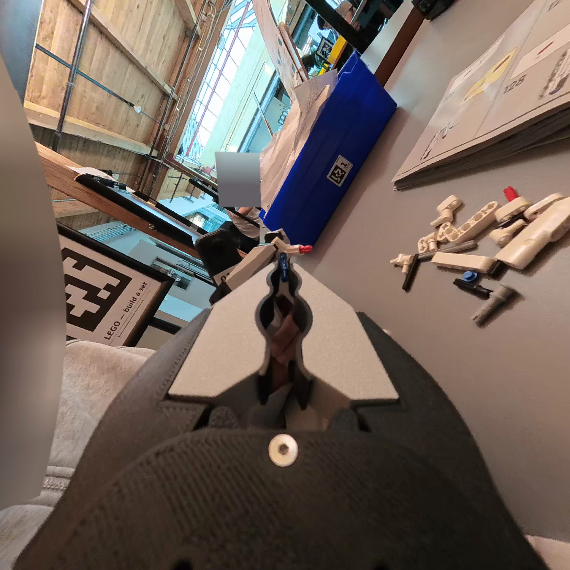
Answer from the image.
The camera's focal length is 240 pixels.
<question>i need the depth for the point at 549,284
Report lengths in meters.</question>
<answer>Its depth is about 0.111 meters.</answer>
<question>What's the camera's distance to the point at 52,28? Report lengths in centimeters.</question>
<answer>About 252.0 centimeters from the camera.</answer>
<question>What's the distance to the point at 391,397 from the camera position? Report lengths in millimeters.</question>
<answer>It's roughly 64 millimeters from the lens.</answer>
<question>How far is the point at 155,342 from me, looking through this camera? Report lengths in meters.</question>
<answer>Its depth is about 2.995 meters.</answer>
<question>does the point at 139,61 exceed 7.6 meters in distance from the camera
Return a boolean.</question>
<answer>false</answer>
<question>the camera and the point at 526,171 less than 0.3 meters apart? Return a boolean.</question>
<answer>true</answer>
